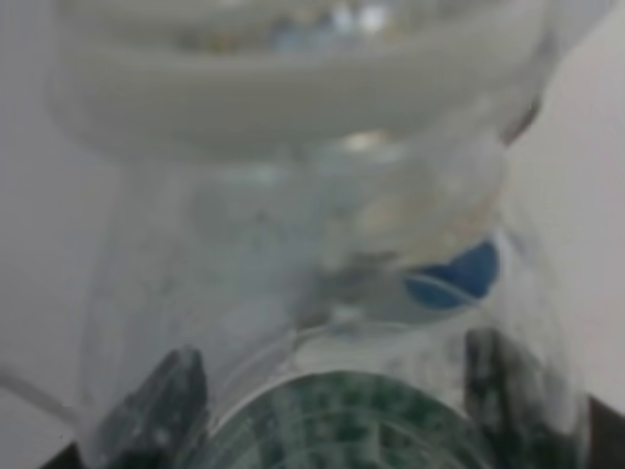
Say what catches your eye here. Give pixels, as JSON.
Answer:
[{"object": "bottle", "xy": [312, 245]}]

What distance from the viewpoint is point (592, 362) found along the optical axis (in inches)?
10.72
